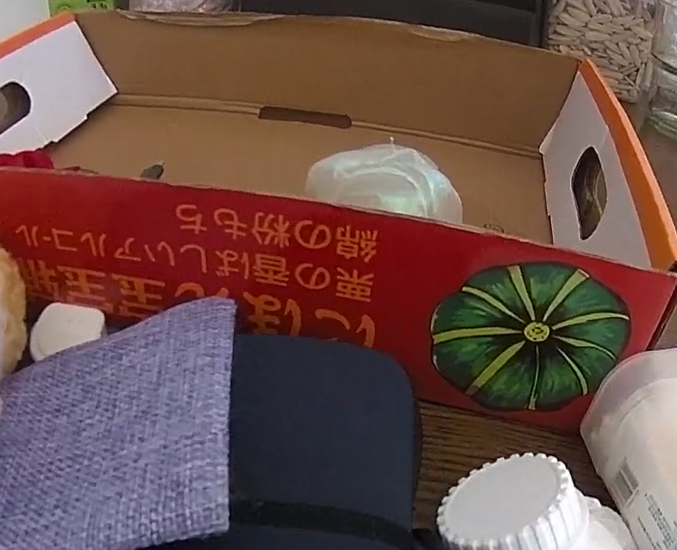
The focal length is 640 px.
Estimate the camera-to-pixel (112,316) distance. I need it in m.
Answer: 0.221
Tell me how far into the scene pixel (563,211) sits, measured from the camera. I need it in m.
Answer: 0.302
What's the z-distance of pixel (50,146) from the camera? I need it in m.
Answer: 0.365
